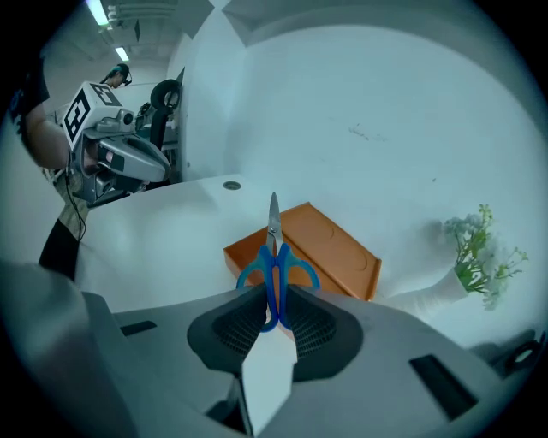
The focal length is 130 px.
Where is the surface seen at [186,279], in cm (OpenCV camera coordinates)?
(-18.1, 12.1, 21.9)

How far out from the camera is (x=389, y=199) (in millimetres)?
227

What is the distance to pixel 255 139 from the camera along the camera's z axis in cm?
45.9

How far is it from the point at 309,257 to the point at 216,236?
234mm

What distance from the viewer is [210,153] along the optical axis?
618 mm

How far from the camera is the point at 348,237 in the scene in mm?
315

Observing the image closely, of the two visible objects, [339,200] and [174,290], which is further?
[339,200]

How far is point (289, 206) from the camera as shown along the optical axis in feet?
1.462

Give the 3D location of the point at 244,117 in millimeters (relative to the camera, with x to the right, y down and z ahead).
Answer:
(-133, -441, 464)

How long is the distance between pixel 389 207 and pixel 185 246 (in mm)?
477

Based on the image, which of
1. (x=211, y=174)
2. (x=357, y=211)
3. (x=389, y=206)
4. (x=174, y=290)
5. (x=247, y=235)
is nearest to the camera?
(x=174, y=290)

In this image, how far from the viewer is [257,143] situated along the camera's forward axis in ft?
1.503

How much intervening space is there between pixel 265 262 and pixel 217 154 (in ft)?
2.416

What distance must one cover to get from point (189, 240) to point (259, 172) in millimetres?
360

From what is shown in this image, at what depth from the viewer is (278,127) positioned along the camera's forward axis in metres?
0.366

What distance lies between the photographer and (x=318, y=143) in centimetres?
29.9

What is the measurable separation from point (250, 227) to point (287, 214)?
0.120 metres

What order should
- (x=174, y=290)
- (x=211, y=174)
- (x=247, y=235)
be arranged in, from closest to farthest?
(x=174, y=290)
(x=247, y=235)
(x=211, y=174)

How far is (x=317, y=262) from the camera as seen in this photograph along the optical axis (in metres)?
0.244

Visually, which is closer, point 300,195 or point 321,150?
point 321,150

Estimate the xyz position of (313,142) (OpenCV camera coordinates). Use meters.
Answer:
(0.103, -0.207, 0.308)

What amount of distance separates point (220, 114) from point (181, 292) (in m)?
0.738

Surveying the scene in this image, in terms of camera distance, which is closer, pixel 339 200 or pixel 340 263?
pixel 340 263
